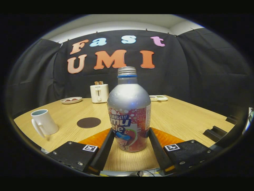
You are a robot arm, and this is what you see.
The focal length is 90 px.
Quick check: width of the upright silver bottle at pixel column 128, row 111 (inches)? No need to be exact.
2 inches, roughly.

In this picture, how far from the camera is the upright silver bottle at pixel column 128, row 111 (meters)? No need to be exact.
Around 0.11 meters.

